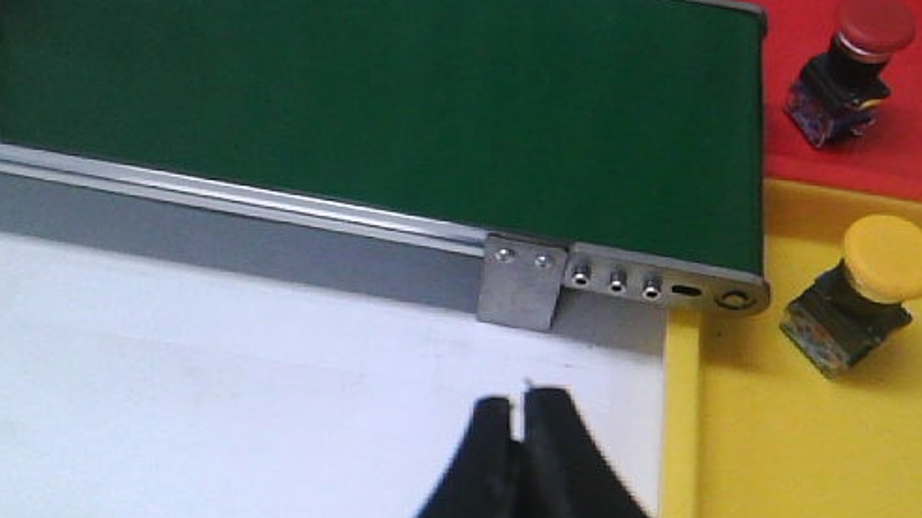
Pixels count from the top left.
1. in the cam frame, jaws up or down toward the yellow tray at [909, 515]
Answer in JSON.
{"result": "down"}
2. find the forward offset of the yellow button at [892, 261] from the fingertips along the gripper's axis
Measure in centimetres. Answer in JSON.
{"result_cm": 23.4}
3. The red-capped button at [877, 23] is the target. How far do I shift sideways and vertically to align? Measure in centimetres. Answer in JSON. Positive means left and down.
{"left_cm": -16.4, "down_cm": -0.1}
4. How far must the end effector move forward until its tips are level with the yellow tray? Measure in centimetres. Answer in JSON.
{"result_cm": 21.7}
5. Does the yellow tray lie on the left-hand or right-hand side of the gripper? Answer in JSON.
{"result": "right"}
